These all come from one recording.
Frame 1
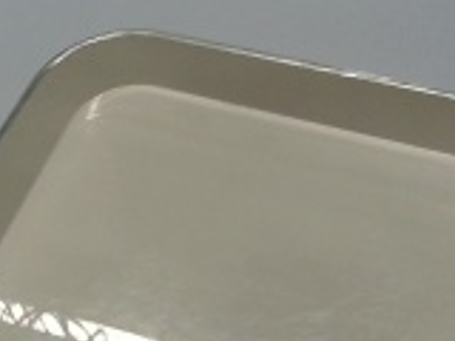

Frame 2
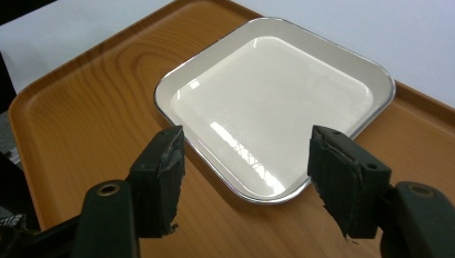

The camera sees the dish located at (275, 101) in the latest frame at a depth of 20.4cm.
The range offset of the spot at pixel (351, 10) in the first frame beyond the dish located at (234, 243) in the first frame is 5.3cm.
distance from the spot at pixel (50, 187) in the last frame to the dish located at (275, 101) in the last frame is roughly 19.8cm
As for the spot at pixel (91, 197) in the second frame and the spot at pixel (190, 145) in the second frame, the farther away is the spot at pixel (190, 145) in the second frame.
